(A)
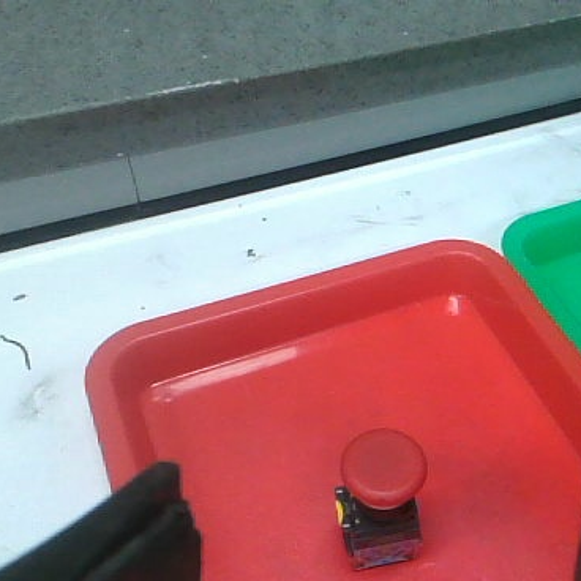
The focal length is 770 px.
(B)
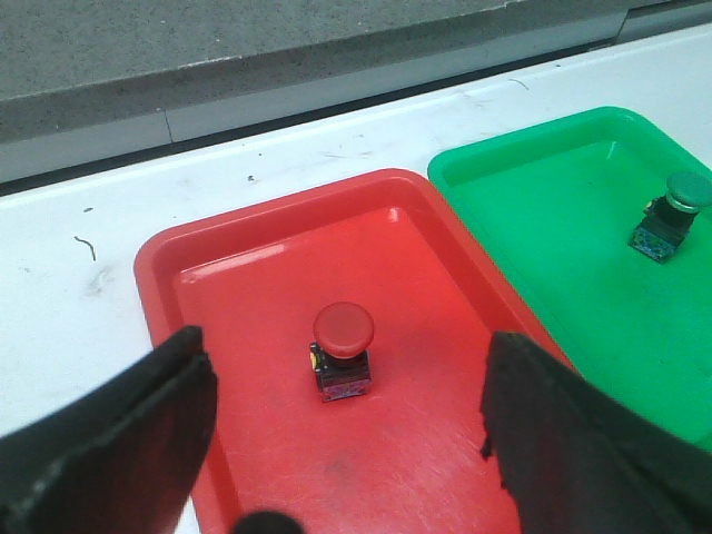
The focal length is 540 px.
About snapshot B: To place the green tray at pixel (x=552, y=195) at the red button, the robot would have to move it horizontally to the left in the image.
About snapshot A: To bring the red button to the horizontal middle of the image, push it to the left.
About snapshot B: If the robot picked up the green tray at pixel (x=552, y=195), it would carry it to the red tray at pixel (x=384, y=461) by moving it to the left in the frame.
